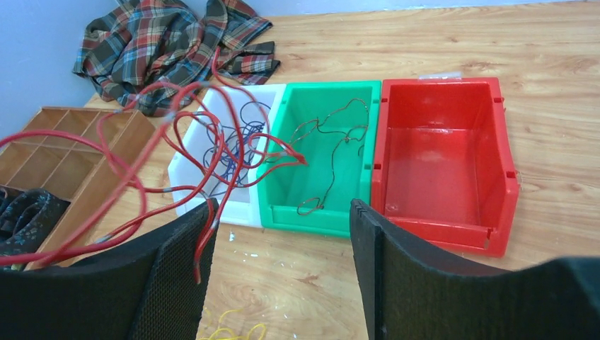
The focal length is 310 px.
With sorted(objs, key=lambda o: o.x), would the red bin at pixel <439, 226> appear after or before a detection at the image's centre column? after
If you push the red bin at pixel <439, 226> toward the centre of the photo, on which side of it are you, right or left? right
